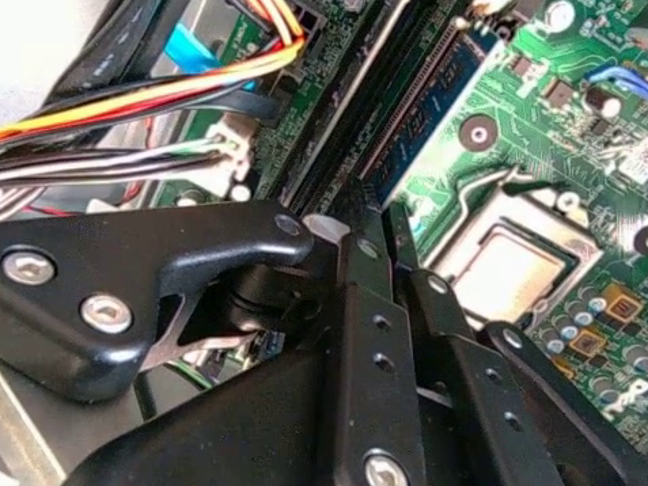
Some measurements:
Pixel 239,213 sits 11 cm from the camera.
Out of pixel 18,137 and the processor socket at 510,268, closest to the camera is pixel 18,137.
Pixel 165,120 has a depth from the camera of 17 cm.
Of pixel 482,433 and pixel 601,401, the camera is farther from pixel 601,401.
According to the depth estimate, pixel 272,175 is 18 cm from the camera.
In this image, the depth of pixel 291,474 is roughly 7 cm.
